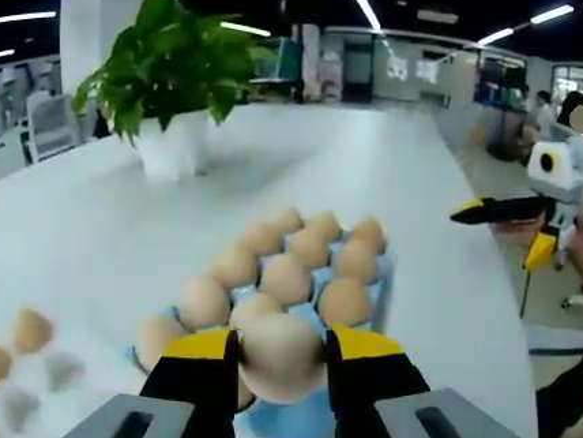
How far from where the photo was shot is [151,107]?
39.5 cm

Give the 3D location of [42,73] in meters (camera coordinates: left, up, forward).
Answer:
(4.393, 2.466, 3.176)

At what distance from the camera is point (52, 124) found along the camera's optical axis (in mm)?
1777

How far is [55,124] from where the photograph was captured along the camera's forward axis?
1.800 m

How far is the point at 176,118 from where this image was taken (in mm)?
462

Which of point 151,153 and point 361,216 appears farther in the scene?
point 151,153

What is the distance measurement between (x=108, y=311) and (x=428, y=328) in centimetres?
29.8

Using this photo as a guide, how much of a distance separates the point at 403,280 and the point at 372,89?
586.0cm

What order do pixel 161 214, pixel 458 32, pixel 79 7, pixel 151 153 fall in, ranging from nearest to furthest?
pixel 161 214, pixel 151 153, pixel 79 7, pixel 458 32

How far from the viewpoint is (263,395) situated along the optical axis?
4.18 inches

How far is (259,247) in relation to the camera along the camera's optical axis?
26.0 centimetres

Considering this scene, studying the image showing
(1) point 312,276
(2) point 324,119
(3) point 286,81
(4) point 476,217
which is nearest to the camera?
(1) point 312,276

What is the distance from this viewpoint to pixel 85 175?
1.798ft

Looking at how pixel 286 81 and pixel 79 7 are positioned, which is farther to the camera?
pixel 79 7

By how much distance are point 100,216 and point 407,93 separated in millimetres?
5910

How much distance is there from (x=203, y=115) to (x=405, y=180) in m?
0.415

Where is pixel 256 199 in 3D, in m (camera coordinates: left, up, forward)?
(0.055, 0.030, 0.454)

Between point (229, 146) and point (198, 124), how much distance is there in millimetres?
225

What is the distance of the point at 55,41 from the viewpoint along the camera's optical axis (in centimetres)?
306.0

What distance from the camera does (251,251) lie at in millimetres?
250

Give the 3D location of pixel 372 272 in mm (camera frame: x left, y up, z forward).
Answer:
(-69, -46, 238)

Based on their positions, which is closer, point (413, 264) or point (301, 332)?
point (301, 332)

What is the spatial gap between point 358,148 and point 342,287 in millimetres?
604
